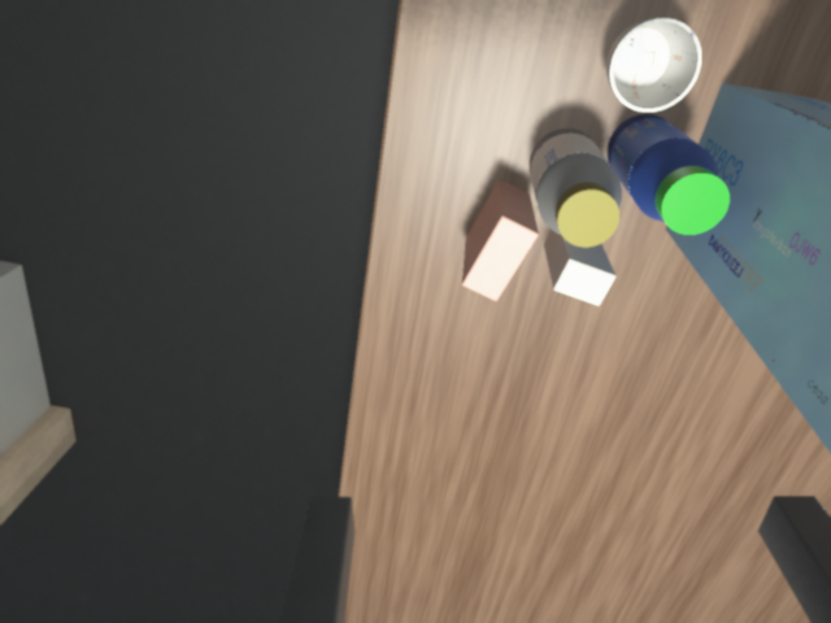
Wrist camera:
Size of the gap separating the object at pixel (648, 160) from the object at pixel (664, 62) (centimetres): 0.9
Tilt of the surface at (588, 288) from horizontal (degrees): 0
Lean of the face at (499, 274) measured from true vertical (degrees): 90
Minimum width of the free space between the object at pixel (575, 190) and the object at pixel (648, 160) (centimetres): 0.5
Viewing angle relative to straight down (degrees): 30
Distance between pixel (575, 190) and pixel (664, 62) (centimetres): 12.2
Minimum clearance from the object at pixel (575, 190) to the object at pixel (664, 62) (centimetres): 2.7
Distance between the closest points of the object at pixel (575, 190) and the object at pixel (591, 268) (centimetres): 1.4
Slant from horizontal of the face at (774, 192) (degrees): 90
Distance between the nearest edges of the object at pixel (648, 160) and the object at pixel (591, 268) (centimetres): 4.0
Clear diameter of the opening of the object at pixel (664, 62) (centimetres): 4.4
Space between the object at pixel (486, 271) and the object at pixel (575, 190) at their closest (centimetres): 0.6
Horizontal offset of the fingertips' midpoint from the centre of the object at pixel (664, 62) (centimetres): 9.1
